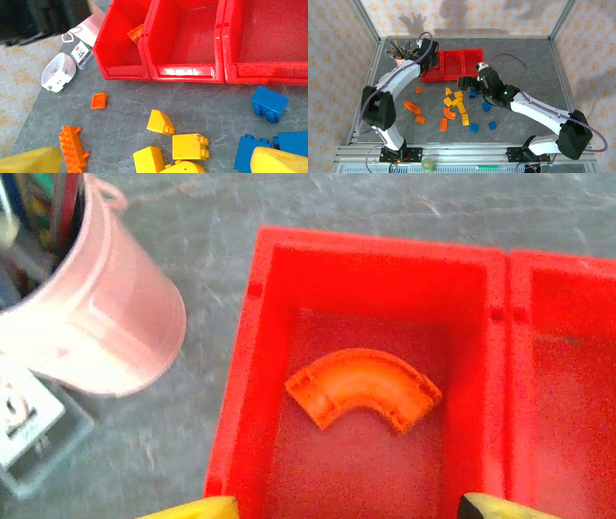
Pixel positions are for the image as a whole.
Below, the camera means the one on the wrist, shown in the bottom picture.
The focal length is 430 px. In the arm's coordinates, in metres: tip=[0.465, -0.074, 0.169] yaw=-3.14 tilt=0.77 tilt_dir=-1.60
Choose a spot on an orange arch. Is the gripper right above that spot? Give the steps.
Orange arch: pixel (363, 386)
Going straight down, the gripper lands at: (337, 506)
Error right in the image ≈ 0.016 m
Error up in the image ≈ 0.066 m
Image right, in the arm's axes = (cos(yaw), sin(yaw)) = (cos(-3.14), sin(-3.14)) = (-1.000, -0.002)
Image up, in the arm's axes = (-sin(yaw), cos(yaw)) = (0.002, -1.000)
Move = error right × image right + error up × image up = 0.016 × (-1.000, -0.002) + 0.066 × (0.002, -1.000) = (-0.016, -0.066) m
New position = tip + move = (0.465, -0.074) + (-0.016, -0.066) = (0.449, -0.140) m
Distance to move = √((-0.016)² + (-0.066)²) = 0.068 m
Lined up (within 0.02 m)? 0.068 ≥ 0.02, so no
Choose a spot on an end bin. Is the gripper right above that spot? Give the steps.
End bin: pixel (255, 370)
Going straight down, the gripper lands at: (337, 506)
Error right in the image ≈ -0.037 m
Error up in the image ≈ 0.061 m
Image right, in the arm's axes = (cos(yaw), sin(yaw)) = (cos(-3.14), sin(-3.14)) = (-1.000, -0.002)
Image up, in the arm's axes = (-sin(yaw), cos(yaw)) = (0.002, -1.000)
Move = error right × image right + error up × image up = -0.037 × (-1.000, -0.002) + 0.061 × (0.002, -1.000) = (0.037, -0.061) m
New position = tip + move = (0.465, -0.074) + (0.037, -0.061) = (0.502, -0.135) m
Distance to move = √(0.037² + (-0.061)²) = 0.071 m
Lined up (within 0.02 m)? 0.071 ≥ 0.02, so no
